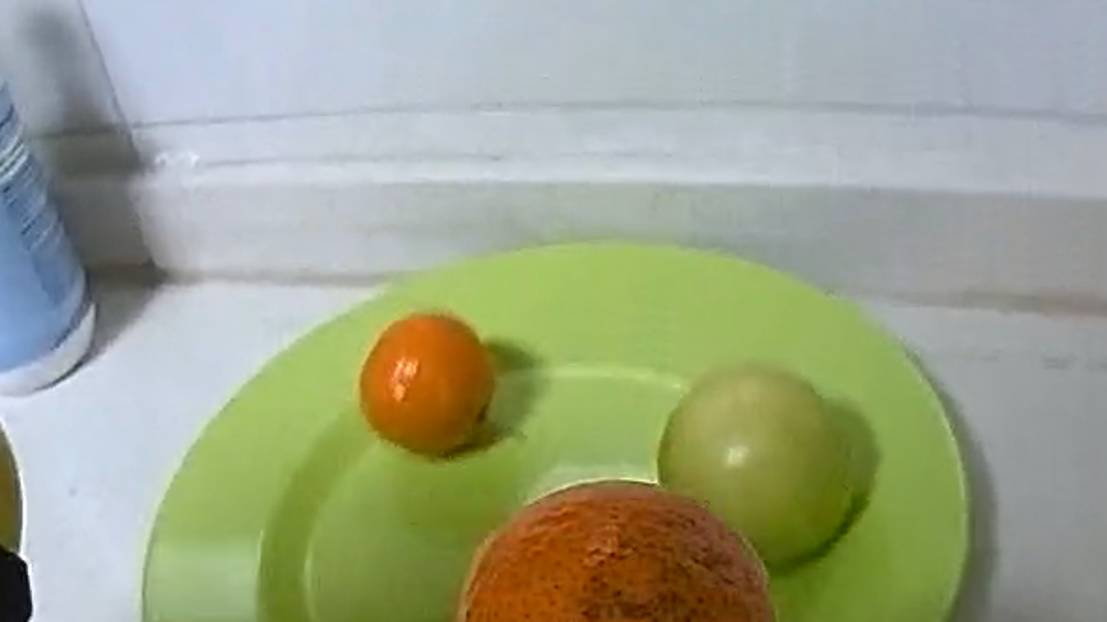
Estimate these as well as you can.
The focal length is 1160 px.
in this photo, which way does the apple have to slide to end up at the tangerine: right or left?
left

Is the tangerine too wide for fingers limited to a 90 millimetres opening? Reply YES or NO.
NO

